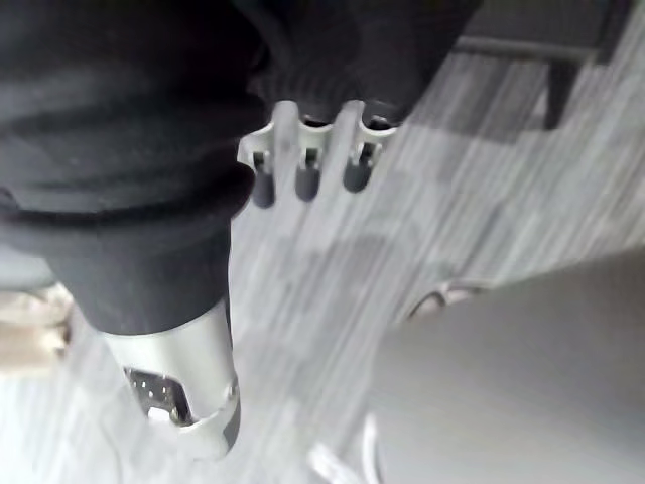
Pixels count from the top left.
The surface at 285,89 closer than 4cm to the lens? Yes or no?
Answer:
No
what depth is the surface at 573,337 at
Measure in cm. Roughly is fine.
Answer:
Looking through the camera, the surface at 573,337 is about 11cm away.
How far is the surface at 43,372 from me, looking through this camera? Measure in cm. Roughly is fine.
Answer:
The surface at 43,372 sits 122cm from the camera.
